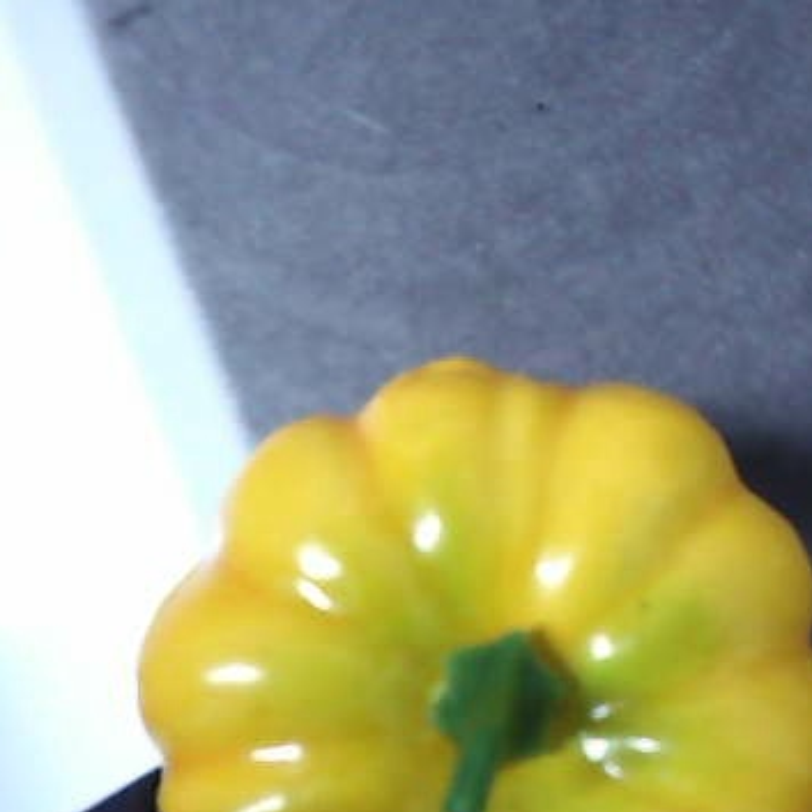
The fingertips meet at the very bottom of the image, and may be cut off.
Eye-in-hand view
Q1. What is the depth value of the glossy yellow pumpkin? Measure in inches.
A1. 4

Q2. need to line up on the glossy yellow pumpkin, how much each way
Measure in inches. Use signs: + is right and up.
A2. [+0, +1]

